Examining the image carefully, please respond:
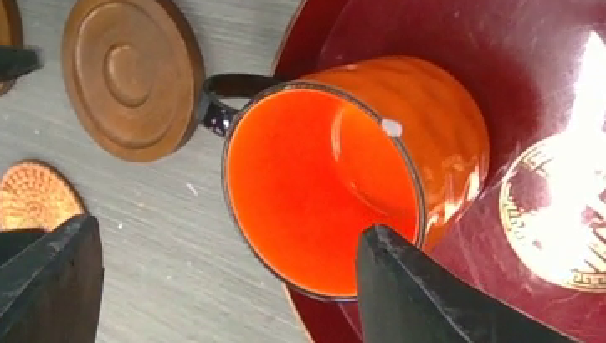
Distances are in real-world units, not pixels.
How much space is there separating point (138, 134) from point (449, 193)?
22.2cm

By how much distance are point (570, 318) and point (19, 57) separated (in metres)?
0.260

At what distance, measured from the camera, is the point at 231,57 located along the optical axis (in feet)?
1.289

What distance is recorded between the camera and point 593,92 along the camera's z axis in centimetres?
29.8

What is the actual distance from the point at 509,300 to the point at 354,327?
0.266 feet

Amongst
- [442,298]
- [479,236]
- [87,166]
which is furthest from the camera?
[87,166]

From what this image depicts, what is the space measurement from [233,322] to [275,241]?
0.158 metres

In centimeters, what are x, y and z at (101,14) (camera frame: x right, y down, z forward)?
(-12.1, -9.4, 42.2)

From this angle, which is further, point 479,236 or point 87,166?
point 87,166

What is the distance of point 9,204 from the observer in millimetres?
539

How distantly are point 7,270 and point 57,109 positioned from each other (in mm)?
397

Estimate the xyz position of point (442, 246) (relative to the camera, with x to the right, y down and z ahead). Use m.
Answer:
(0.066, 0.036, 0.355)

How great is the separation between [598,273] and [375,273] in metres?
0.221

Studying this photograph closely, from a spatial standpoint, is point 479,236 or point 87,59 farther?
point 87,59

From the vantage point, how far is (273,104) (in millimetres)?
288

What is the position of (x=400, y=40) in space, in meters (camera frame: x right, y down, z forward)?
(0.044, -0.060, 0.335)

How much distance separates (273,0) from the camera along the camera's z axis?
14.47 inches

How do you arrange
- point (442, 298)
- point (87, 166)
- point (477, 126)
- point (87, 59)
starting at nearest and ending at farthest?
point (442, 298) → point (477, 126) → point (87, 59) → point (87, 166)

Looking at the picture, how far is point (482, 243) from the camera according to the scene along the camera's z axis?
0.343m

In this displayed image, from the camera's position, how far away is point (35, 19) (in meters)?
0.468

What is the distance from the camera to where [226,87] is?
0.363 meters

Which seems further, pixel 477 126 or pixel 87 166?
pixel 87 166

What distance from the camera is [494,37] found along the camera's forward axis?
31.2cm
